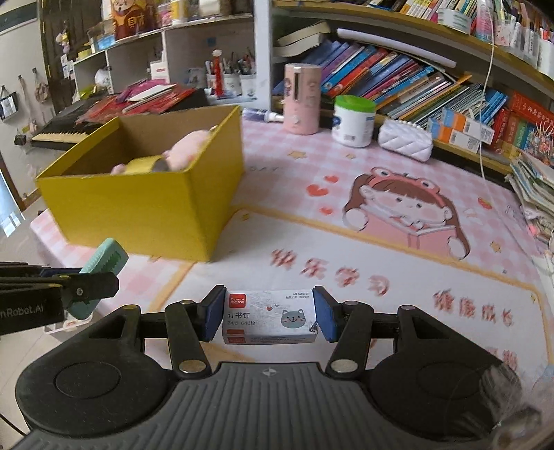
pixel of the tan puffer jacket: Not in view.
